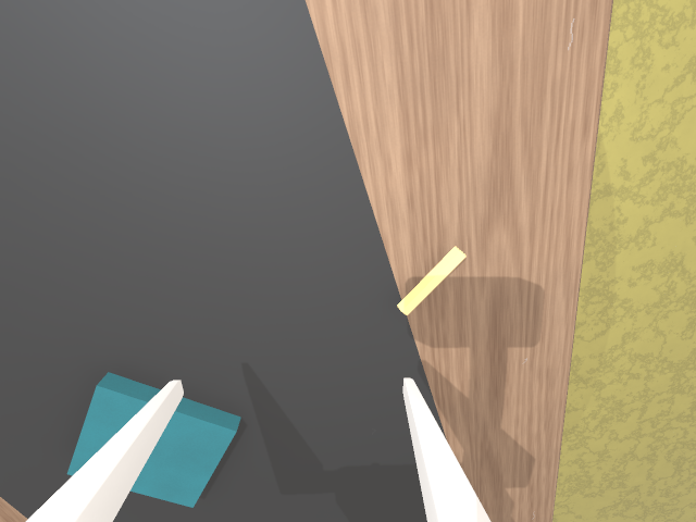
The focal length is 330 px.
[request] I'd like the distance from the camera to the tile seen at (176, 448). (in centimetres) Roughly is fine. Answer in JSON.
[reply] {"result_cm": 18}
[request] Measure how far the spot at pixel (651, 317) and the tile seen at (176, 448) are from each other. (in centimetres) Roughly is fine. Answer in JSON.
[reply] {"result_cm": 141}
[request] How far does the camera sit from the spot at pixel (265, 471)? (in centimetres) Roughly is fine. Answer in JSON.
[reply] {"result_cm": 20}
[request] Tell me the distance from the camera to the spot at pixel (651, 317). (in centimetres) Roughly is fine. Answer in JSON.
[reply] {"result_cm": 108}
[request] Distance of the spot at pixel (603, 311) from the lens? (in centimetres) Roughly is fine. Answer in JSON.
[reply] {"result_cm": 106}
[request] Which is more close to camera, the spot at pixel (143, 333) or the spot at pixel (291, 182)? Answer in JSON.
[reply] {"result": "spot at pixel (291, 182)"}
